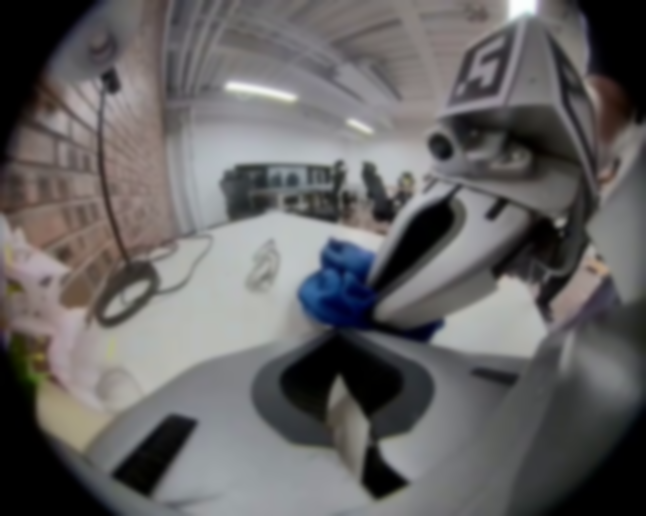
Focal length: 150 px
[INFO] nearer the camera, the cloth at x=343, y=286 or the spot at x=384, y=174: the cloth at x=343, y=286
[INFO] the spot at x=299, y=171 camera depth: 13.0 feet
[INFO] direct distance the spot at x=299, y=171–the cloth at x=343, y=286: 15.1 feet
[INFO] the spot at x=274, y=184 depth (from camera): 11.7 feet
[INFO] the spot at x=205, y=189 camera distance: 7.7 feet
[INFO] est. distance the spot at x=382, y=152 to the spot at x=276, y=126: 10.3 feet
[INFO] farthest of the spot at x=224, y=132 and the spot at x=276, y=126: the spot at x=276, y=126
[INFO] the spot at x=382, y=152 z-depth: 13.6 feet
